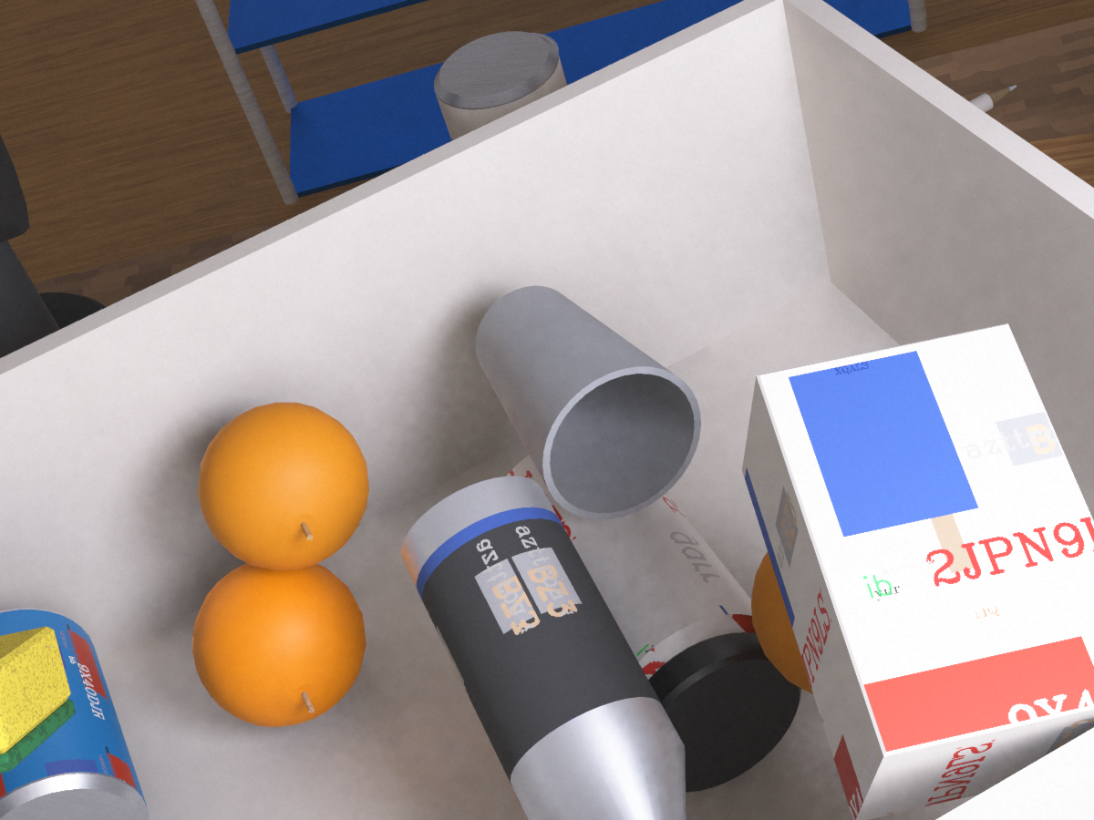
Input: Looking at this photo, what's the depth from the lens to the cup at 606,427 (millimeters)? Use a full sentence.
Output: The distance from the camera to the cup at 606,427 is 698 mm.
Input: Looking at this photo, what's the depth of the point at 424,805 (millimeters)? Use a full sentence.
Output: The distance from the camera to the point at 424,805 is 680 mm.
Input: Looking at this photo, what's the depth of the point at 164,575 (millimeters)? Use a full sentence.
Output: The distance from the camera to the point at 164,575 is 773 mm.
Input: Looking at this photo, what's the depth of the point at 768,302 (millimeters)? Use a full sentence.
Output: The distance from the camera to the point at 768,302 is 838 mm.
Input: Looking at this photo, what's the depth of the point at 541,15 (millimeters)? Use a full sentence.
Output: The distance from the camera to the point at 541,15 is 2528 mm.
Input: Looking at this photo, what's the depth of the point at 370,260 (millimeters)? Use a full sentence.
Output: The distance from the camera to the point at 370,260 is 723 mm.
